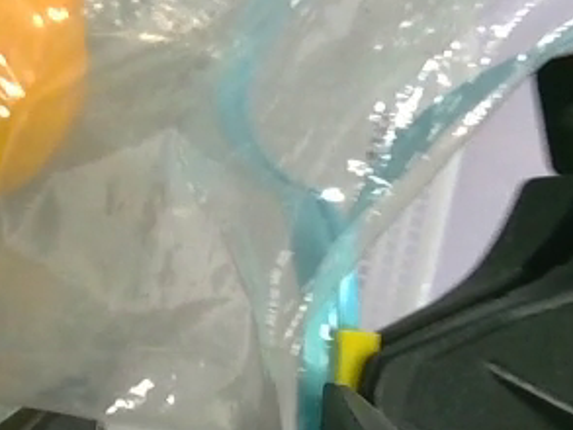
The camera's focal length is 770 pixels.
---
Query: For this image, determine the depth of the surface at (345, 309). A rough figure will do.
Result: 15 cm
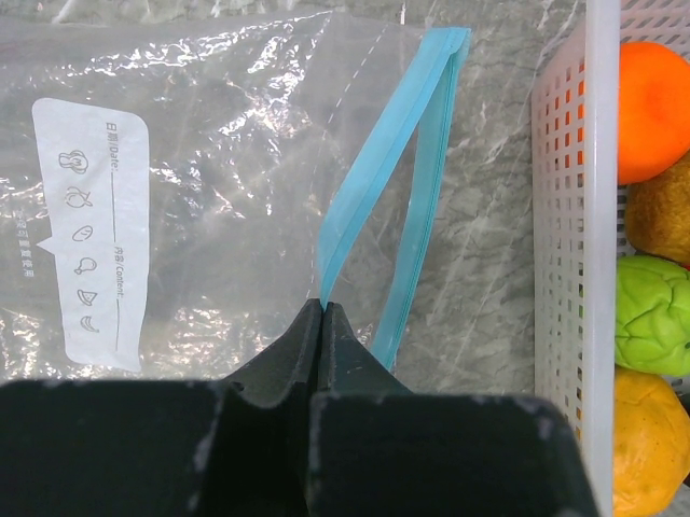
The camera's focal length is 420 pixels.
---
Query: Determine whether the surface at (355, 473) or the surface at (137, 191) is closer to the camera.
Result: the surface at (355, 473)
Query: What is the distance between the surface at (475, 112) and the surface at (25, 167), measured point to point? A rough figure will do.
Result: 26 cm
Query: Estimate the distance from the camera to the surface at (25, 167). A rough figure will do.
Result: 23 cm
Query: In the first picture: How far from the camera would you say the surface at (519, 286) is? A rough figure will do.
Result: 20 cm
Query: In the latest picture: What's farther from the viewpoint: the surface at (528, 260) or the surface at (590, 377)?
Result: the surface at (528, 260)
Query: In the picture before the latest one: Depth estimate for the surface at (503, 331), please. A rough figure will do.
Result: 17 cm
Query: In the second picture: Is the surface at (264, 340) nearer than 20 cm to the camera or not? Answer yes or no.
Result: no
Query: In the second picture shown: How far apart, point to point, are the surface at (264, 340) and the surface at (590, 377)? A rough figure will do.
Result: 17 cm
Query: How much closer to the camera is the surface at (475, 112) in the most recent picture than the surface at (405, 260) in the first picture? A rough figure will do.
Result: 29 cm
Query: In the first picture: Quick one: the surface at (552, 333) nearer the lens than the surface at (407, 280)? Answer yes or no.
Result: yes
